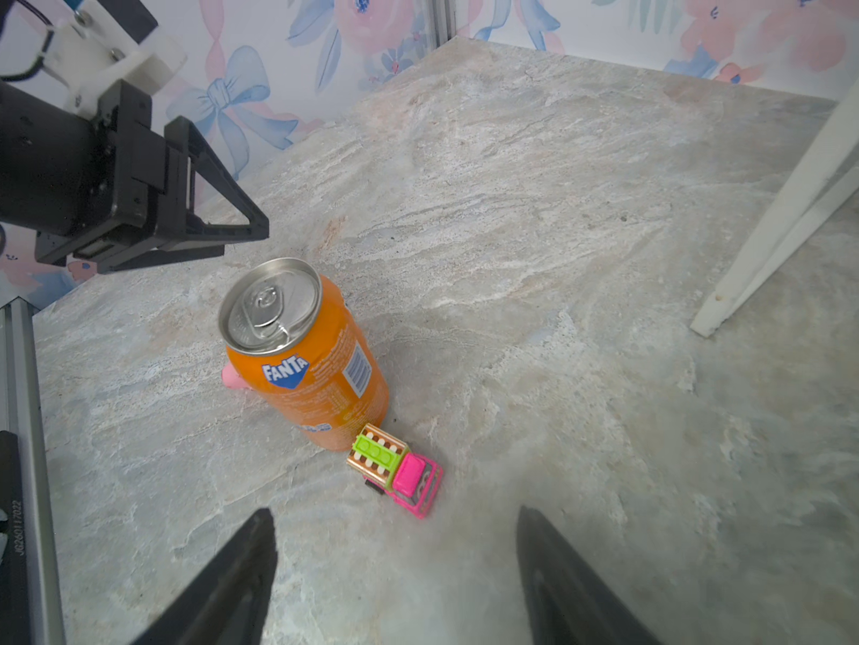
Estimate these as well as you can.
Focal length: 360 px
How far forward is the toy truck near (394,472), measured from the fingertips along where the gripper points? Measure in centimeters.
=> 8.2 cm.
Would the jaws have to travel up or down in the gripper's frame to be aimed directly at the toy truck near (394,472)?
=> Down.
